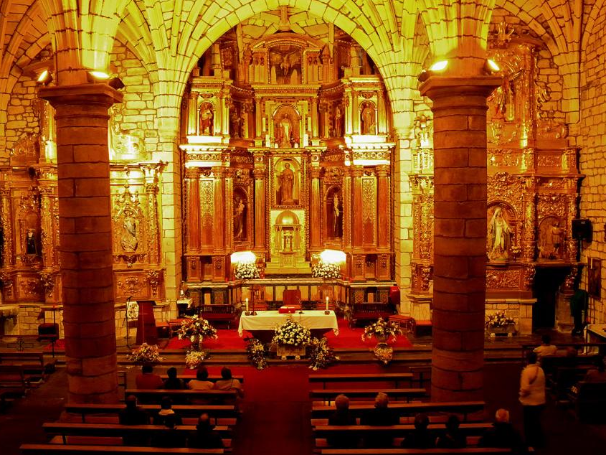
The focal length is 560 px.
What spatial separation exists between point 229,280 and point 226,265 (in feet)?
1.78

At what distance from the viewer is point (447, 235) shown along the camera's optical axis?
955 centimetres

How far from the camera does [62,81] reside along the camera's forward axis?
374 inches

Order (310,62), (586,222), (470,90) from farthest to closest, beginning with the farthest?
(310,62) → (586,222) → (470,90)

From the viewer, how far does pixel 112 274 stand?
9.97m

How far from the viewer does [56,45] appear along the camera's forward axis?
31.6 feet

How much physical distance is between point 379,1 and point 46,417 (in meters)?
13.7

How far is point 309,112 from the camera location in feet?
63.6

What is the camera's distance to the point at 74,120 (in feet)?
31.0

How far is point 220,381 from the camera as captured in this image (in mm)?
9914

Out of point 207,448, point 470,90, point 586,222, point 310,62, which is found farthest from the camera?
point 310,62

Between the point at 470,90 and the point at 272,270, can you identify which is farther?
the point at 272,270

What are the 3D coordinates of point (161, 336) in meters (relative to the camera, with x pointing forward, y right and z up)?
(16.30, -4.14, -3.16)

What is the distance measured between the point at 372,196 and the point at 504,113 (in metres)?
4.71

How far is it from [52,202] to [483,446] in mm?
14216

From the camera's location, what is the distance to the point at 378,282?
18214 mm

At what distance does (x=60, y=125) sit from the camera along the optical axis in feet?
31.2

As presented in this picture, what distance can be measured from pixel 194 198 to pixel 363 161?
18.4 feet

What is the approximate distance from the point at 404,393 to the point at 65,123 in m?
7.35

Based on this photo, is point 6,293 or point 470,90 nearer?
point 470,90

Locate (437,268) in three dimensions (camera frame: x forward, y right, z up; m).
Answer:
(9.76, 2.31, -0.70)

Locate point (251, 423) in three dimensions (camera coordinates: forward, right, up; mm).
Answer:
(10232, -940, -3546)

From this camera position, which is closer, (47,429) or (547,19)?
(47,429)
